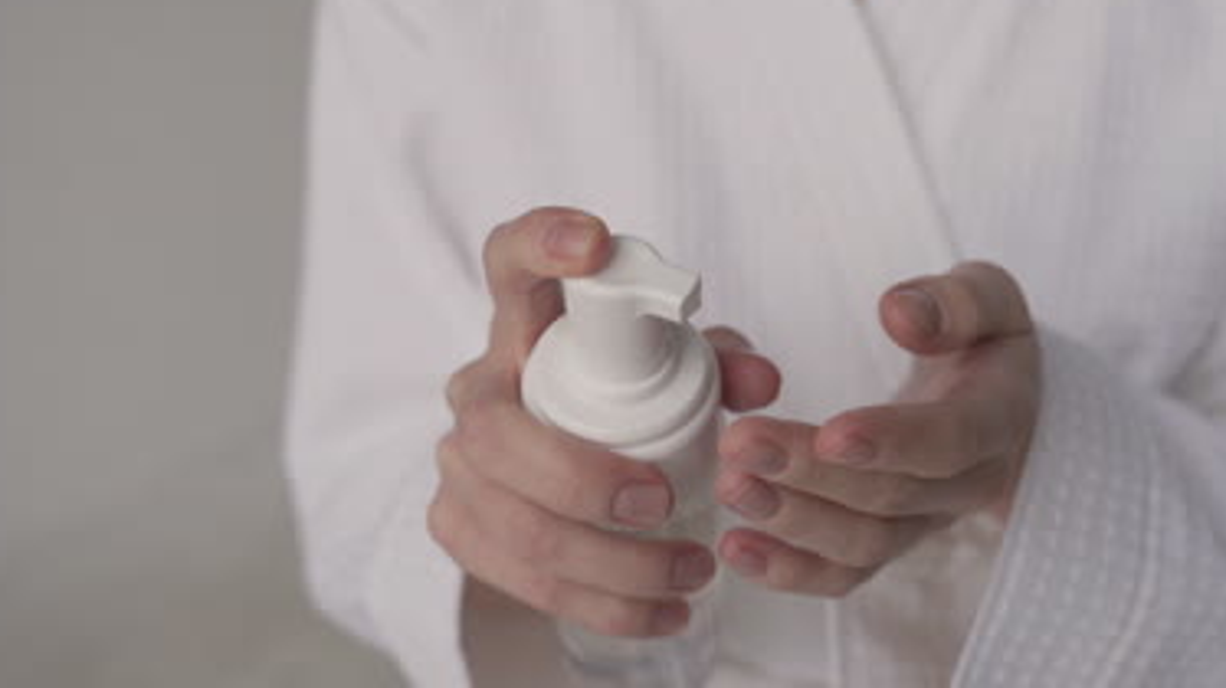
Please report the distance between the lens and the pump dispenser nozzle seen at <627, 312>. Measure in millimeters. 463 mm.
I'm wondering how far the pump dispenser nozzle seen at <627, 312> is from point <667, 371>. Measure in millimeters. 25 mm.
is the camera less than 1000 mm away from point <1034, 457> Yes.
Point <627, 293> is less than 300 mm from camera, true? No.
please estimate depth for point <667, 371>
Measure in millimeters. 480 mm.
How far away from the viewer does point <621, 329> sit? Measure in millimeters. 466 mm.
